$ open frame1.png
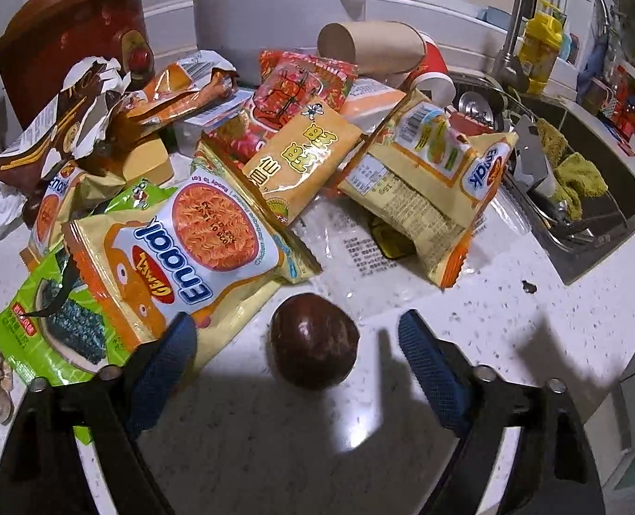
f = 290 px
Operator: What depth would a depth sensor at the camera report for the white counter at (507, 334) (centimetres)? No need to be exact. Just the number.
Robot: 14
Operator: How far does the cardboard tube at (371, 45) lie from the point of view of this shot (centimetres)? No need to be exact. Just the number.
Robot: 19
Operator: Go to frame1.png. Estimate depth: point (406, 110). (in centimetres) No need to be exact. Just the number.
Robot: 15
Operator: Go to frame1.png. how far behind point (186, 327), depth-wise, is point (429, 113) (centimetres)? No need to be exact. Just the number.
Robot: 4
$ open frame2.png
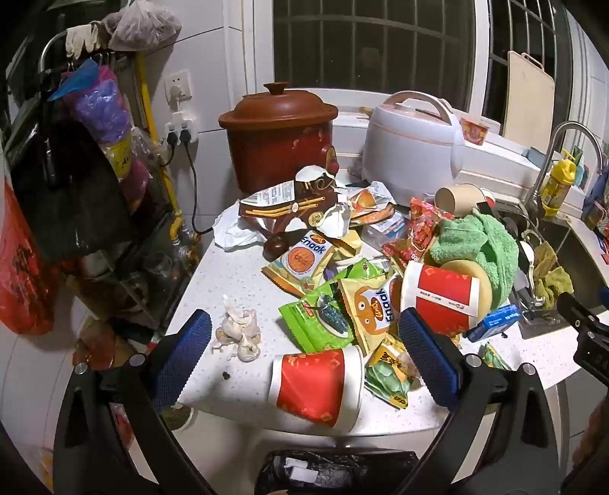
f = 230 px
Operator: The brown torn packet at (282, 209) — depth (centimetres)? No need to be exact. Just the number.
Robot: 36
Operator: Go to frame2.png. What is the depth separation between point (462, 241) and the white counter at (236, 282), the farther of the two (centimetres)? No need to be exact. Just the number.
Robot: 8
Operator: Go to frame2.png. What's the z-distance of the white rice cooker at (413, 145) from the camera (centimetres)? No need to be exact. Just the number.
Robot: 34
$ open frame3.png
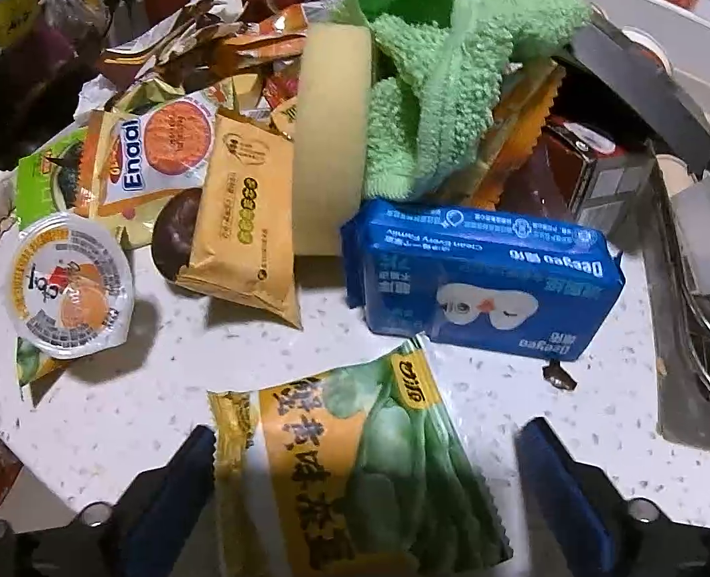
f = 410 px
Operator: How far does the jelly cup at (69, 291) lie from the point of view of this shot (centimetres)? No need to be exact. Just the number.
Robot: 11
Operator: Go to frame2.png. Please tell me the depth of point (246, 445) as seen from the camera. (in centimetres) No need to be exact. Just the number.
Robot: 62
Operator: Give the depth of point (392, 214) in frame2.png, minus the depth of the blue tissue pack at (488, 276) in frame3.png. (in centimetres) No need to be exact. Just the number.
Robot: 26
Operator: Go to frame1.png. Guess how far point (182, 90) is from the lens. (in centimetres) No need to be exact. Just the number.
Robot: 18
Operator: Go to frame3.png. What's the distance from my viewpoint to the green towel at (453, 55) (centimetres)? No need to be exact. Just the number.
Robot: 10
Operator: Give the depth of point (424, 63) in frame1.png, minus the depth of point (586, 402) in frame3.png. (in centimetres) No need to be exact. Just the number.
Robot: 12
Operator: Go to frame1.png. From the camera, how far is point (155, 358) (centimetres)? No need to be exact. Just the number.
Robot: 8
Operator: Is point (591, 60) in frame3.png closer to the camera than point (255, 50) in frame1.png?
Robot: yes
